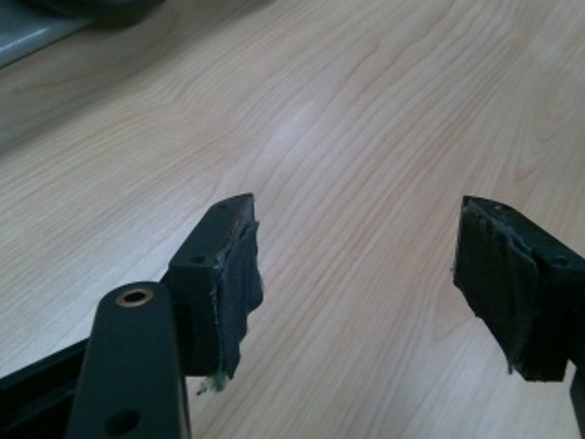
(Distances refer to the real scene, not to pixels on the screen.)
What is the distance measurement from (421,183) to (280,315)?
11.3 cm

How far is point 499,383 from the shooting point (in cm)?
18.5

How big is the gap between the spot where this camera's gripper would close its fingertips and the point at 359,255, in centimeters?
8.6

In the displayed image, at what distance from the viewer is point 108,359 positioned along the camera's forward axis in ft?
0.187

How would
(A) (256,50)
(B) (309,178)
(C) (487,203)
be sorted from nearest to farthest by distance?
(C) (487,203), (B) (309,178), (A) (256,50)

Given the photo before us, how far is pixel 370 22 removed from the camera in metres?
0.275

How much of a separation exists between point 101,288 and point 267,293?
67mm

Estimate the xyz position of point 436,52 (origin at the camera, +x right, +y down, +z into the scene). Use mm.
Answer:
(104, -122, 280)

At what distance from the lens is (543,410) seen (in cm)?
18.4

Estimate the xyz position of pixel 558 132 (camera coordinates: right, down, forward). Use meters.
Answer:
(0.196, -0.064, 0.278)

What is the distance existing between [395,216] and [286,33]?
0.135 meters

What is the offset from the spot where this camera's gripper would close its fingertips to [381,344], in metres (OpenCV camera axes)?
(0.023, 0.051, 0.067)

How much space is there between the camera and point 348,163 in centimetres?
21.8

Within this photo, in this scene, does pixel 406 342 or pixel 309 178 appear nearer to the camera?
pixel 406 342

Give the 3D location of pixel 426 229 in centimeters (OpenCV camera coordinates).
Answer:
(7.4, 0.5, 21.2)

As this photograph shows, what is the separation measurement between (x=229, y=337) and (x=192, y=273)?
16 millimetres

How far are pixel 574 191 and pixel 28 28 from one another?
33.2cm

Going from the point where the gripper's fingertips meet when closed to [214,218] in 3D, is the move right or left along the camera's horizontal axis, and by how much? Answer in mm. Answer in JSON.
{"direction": "left", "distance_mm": 35}

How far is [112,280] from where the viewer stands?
163 millimetres

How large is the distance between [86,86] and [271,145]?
0.094m

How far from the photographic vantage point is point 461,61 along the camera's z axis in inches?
11.17

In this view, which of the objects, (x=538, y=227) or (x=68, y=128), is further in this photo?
(x=68, y=128)

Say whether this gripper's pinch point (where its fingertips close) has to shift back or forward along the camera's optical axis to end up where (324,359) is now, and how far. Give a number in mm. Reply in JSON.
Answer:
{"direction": "forward", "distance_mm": 58}

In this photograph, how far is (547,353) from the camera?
0.072 meters

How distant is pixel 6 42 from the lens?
19.0cm

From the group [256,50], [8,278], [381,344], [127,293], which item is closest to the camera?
[127,293]

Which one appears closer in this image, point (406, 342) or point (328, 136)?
point (406, 342)
